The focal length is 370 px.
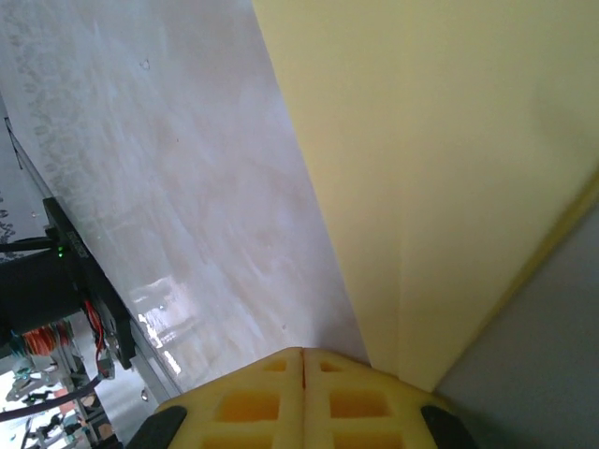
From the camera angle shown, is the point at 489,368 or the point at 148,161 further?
the point at 148,161

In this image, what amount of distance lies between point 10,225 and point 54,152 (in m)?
0.37

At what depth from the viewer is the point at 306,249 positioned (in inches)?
3.35

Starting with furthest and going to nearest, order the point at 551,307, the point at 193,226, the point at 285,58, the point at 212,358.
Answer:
1. the point at 212,358
2. the point at 193,226
3. the point at 285,58
4. the point at 551,307

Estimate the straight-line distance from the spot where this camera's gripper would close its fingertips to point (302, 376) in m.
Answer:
0.02

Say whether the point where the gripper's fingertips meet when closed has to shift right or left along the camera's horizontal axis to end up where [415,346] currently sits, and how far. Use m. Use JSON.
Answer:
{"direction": "right", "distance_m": 0.021}

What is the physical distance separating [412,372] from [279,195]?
0.05m

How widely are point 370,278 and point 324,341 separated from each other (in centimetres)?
2.8

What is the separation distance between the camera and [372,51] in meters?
0.06

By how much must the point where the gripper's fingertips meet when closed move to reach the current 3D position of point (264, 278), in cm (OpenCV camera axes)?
(-1.1, -2.1, 1.0)

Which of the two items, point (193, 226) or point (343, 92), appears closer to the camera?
point (343, 92)

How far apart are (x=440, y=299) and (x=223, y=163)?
0.07 metres

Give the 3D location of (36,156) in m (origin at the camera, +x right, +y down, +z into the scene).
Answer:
(-0.269, -0.074, 0.373)

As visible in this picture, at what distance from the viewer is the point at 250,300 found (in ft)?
0.37

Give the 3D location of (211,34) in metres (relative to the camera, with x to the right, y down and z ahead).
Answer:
(-0.021, -0.047, 0.087)

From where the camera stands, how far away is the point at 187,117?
0.11 metres

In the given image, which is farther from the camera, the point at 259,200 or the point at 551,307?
the point at 259,200

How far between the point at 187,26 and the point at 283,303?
0.251ft

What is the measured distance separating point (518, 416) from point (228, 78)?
89 mm

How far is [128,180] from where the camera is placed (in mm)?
168

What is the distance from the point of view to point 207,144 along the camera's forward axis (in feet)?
0.34

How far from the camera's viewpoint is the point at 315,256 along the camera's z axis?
0.274ft

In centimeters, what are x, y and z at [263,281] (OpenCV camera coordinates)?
(-1.0, 1.5, 10.4)

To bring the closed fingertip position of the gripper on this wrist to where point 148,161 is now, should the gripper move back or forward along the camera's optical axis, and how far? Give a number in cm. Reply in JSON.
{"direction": "forward", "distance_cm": 5.0}

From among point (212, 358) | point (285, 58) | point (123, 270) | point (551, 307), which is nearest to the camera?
point (551, 307)

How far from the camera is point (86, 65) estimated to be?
165mm

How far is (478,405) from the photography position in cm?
6.3
